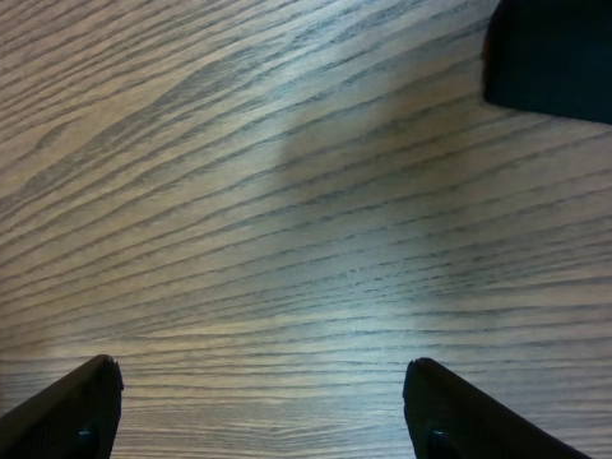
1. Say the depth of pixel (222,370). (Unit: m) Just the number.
0.226
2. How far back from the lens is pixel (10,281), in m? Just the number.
0.230
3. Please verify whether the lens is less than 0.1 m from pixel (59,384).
Yes.
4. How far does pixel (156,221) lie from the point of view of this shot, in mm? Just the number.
196
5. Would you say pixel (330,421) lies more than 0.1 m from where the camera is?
Yes.
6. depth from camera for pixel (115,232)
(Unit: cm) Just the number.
20.3
